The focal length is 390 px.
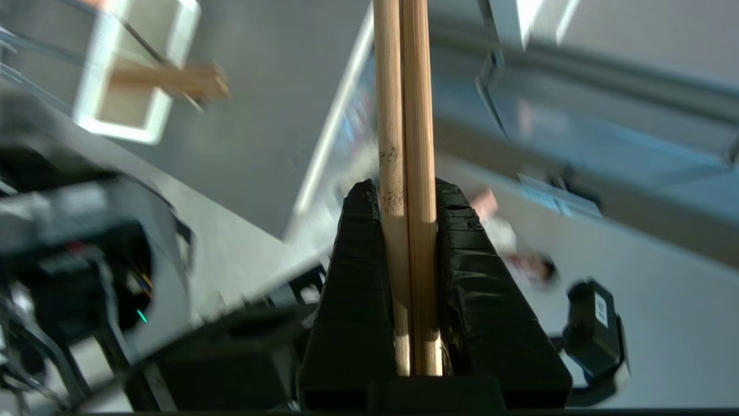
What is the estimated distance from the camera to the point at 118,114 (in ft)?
1.394

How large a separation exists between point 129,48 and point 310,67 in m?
0.205

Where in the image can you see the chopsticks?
(405, 84)

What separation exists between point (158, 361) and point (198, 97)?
34.7cm

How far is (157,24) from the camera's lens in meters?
0.421

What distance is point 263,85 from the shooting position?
398mm

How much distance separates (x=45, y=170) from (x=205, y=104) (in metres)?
0.576

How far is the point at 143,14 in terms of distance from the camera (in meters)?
0.420

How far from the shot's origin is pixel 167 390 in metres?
0.489

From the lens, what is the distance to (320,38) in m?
0.371

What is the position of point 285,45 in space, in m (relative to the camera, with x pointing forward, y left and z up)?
(0.386, 0.085, 0.162)

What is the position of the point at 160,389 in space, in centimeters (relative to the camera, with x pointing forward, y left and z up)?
(48.7, 27.0, -23.4)

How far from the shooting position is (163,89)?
1.402 ft

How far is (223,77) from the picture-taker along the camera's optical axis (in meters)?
0.414
